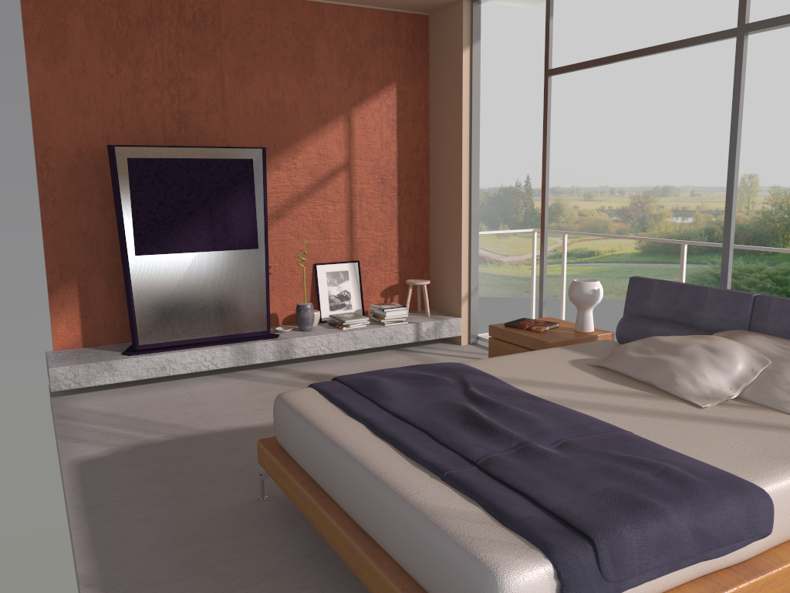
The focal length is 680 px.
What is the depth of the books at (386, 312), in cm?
639.8
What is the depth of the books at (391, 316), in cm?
640.4
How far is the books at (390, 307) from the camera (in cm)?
639.9
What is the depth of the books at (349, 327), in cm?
624.4
